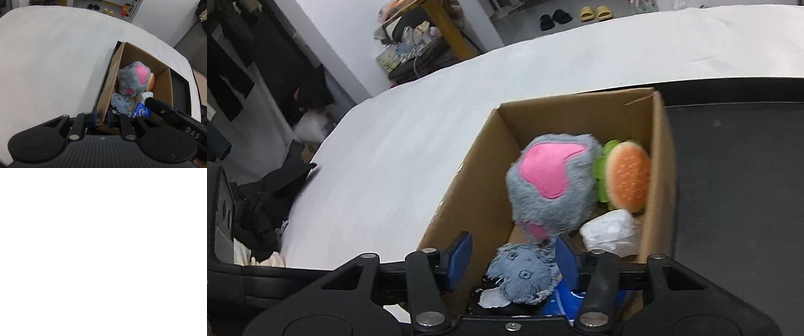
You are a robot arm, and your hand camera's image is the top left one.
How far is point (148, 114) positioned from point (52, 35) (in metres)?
0.444

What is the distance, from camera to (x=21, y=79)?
214 mm

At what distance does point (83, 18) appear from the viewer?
0.427m

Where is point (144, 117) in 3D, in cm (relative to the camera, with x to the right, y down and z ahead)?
(4.2, 3.3, 8.8)

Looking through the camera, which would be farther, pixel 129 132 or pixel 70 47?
pixel 70 47

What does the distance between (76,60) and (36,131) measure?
0.861ft

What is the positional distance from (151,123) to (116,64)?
138mm

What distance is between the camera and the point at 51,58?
27.1 centimetres

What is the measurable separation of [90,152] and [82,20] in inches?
21.45

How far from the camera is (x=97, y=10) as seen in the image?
1.502 m

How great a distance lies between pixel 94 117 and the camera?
4.12 inches

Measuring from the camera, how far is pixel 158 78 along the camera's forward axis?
266 millimetres

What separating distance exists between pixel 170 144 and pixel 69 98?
22.9 centimetres

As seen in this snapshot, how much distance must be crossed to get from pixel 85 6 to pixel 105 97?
2229mm

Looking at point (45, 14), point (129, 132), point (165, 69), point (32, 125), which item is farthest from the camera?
point (45, 14)

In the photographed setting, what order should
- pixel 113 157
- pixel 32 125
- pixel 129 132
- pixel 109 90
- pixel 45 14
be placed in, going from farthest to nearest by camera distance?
pixel 45 14
pixel 32 125
pixel 109 90
pixel 129 132
pixel 113 157

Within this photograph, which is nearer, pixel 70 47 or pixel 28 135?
pixel 28 135

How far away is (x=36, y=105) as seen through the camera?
201 millimetres

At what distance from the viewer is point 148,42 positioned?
1.551ft

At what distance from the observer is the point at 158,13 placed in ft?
3.106

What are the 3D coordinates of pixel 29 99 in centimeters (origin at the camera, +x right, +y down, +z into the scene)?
(-19.4, 3.9, 19.9)

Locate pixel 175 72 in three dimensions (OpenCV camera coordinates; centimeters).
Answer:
(33.0, -6.0, 34.4)

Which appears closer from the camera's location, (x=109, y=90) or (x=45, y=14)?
(x=109, y=90)
